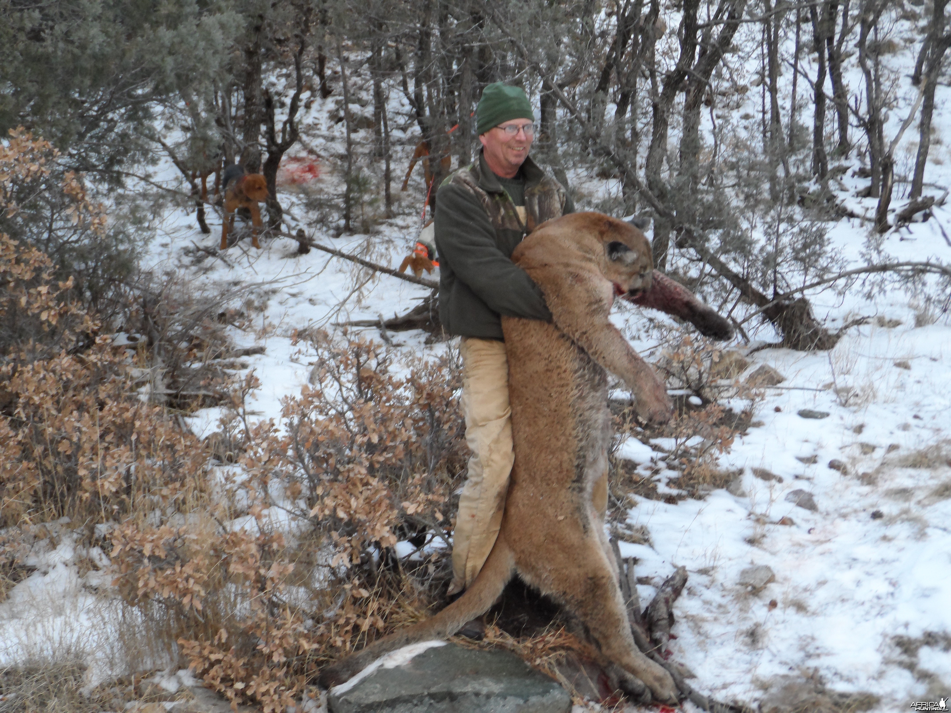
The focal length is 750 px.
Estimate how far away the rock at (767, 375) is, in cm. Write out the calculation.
Edges: (746, 381), (784, 377)
True span ~ 34.1 cm
Span in pixels = sqrt((784 - 746)**2 + (381 - 377)**2) = 38 px
Distance = focal length * true span / span in pixels = 750 * 34.1 / 38 = 673.0 cm
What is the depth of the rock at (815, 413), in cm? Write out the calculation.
Edges: (797, 412), (829, 414)
True span ~ 25.5 cm
Span in pixels = sqrt((829 - 797)**2 + (414 - 412)**2) = 32 px
Distance = focal length * true span / span in pixels = 750 * 25.5 / 32 = 597.7 cm
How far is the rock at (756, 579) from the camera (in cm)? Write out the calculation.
Edges: (739, 578), (775, 578)
True span ~ 19.7 cm
Span in pixels = 775 - 739 = 36 px
Distance = focal length * true span / span in pixels = 750 * 19.7 / 36 = 410.4 cm
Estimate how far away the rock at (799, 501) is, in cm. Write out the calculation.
Edges: (787, 493), (817, 507)
True span ~ 21.8 cm
Span in pixels = sqrt((817 - 787)**2 + (507 - 493)**2) = 33 px
Distance = focal length * true span / span in pixels = 750 * 21.8 / 33 = 495.5 cm
